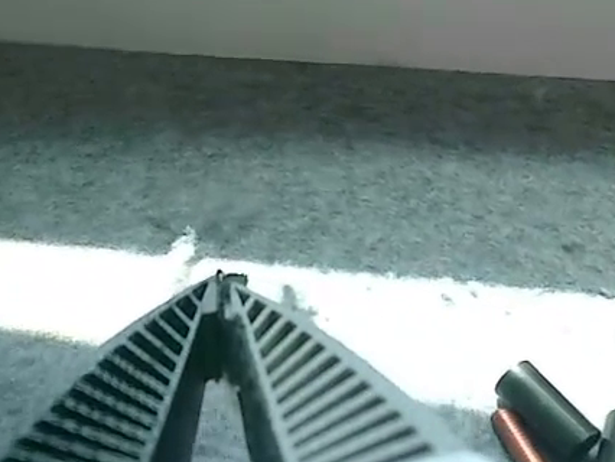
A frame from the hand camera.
**Tell which is farther away: the surface at (x=549, y=33) or the surface at (x=236, y=146).**
The surface at (x=549, y=33).

**How far from the camera would you say the surface at (x=35, y=428) is? Answer in cm.**
8.2 centimeters.

**I want the one farther from the camera, the surface at (x=415, y=442) or the surface at (x=559, y=461).**
The surface at (x=559, y=461).

**So how far away from us is the surface at (x=475, y=109) in this picture? Answer in cm.**
41.8 centimeters.

**Estimate depth: the surface at (x=65, y=228). Answer in cm.**
31.6 centimeters.

**Distance of the surface at (x=236, y=146) relative to the surface at (x=65, y=228)? Answer in cm.**
10.9 centimeters.

**Measure the straight-line distance from the surface at (x=415, y=442) to the surface at (x=559, y=461). Answer in cm.**
17.9 centimeters.

